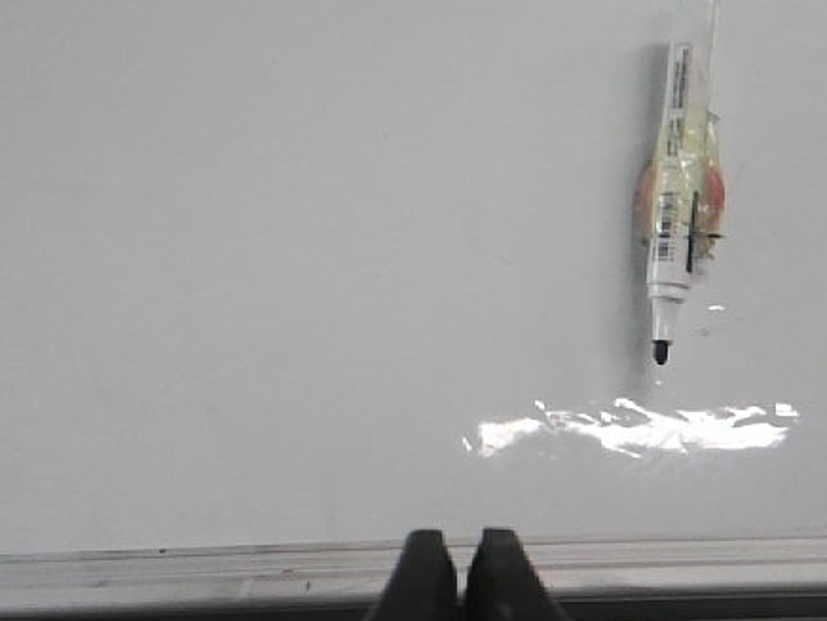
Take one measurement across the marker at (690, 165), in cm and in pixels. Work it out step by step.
Real size ≈ 2.0 cm
Edges: (653, 164), (712, 167)
Apparent size = √((712 − 653)² + (167 − 164)²) = 59 px
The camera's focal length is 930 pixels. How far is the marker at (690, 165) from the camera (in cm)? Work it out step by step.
Distance = focal length × real size / apparent size = 930 × 2.0 / 59 = 31.5 cm
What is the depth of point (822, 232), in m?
0.339
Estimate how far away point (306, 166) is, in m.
0.332
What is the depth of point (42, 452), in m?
0.310
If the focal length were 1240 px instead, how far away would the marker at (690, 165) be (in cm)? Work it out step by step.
Distance = focal length × real size / apparent size = 1240 × 2.0 / 59 = 42.0 cm
